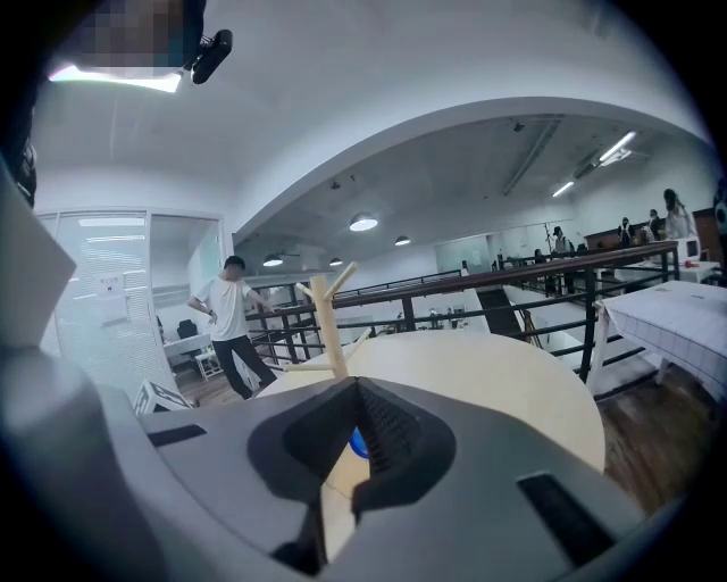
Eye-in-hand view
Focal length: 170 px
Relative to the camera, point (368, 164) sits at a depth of 2.687 meters.
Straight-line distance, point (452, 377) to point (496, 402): 0.156 meters.
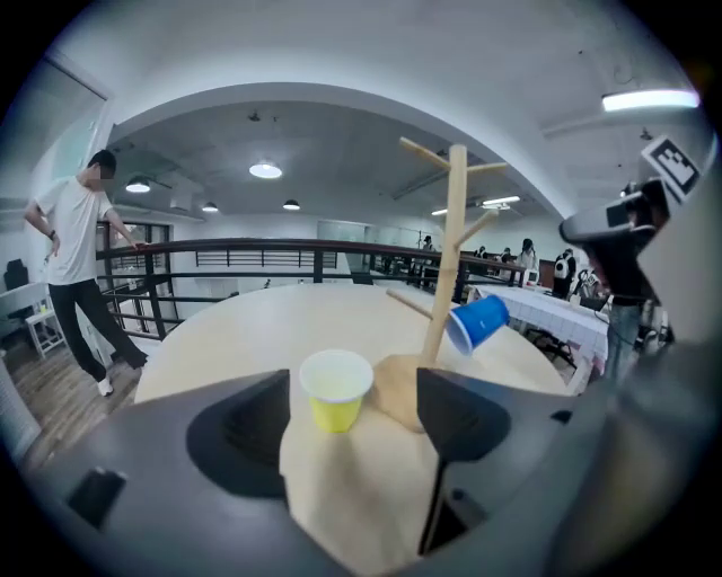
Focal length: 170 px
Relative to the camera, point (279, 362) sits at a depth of 0.266 meters.
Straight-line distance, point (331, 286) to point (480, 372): 0.714 meters.
